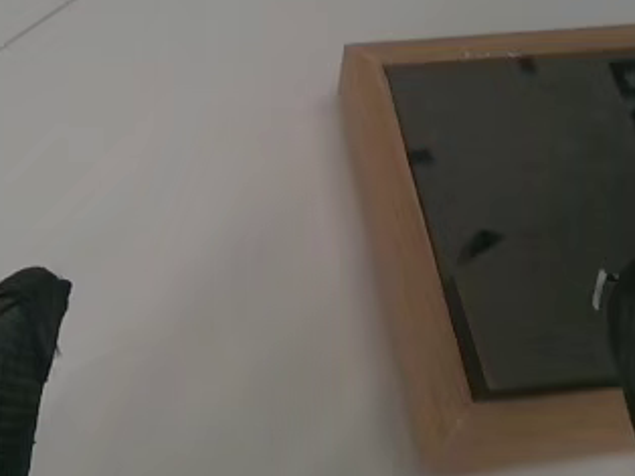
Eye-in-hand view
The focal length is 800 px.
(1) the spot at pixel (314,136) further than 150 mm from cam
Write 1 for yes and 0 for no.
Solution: 1
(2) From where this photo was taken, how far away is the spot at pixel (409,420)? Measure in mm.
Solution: Around 188 mm.
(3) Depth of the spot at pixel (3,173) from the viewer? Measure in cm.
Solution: Around 22.1 cm.
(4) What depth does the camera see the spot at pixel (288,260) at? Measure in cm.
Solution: Around 21.1 cm.
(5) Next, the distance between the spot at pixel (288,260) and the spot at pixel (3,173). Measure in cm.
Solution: Around 8.6 cm.
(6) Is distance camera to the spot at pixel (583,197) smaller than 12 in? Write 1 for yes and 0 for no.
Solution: 1
